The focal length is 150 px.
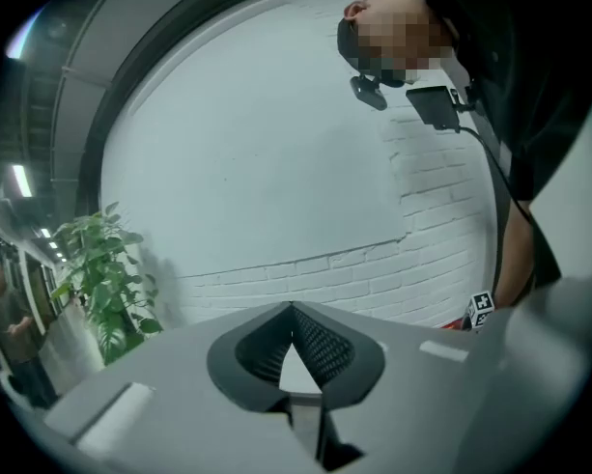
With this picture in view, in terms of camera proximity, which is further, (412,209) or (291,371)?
(291,371)

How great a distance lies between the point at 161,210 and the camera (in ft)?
1.93

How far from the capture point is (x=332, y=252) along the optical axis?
0.47 m

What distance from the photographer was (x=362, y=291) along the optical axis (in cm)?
47.9

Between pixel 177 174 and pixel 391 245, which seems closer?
pixel 391 245

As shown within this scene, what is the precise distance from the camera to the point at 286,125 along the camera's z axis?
424 millimetres

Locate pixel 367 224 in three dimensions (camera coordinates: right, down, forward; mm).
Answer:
(230, -40, 441)

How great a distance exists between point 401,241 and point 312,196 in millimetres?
337

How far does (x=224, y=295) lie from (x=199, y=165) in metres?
0.57

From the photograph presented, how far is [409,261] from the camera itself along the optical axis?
16.93 inches

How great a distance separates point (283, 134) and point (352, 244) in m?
0.44

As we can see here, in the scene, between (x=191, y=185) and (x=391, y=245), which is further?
(x=191, y=185)

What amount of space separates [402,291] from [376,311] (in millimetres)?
122

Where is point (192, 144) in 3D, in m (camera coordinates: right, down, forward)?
(-0.455, -0.408, 0.499)

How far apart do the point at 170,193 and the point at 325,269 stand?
77.9 centimetres

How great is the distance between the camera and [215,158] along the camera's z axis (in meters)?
0.49

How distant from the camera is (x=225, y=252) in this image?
54.3cm

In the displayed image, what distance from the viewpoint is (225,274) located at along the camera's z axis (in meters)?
0.56

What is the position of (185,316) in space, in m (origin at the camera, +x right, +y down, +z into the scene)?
(-0.630, 0.456, 0.662)

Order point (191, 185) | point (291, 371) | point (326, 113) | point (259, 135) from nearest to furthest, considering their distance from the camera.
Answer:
point (326, 113)
point (259, 135)
point (191, 185)
point (291, 371)

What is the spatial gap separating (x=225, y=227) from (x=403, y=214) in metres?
0.63

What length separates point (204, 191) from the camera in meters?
0.52

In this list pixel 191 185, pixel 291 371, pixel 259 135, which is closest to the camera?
pixel 259 135
